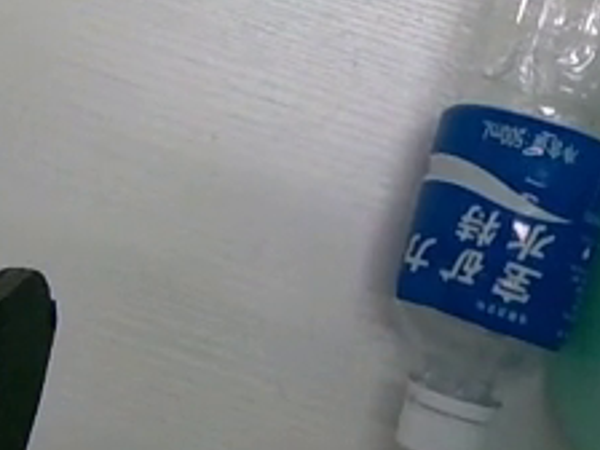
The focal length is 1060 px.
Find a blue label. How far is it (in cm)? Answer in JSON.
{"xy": [515, 194], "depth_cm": 32.8}
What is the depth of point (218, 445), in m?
0.373
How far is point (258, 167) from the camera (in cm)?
37.5
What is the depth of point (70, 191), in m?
0.367
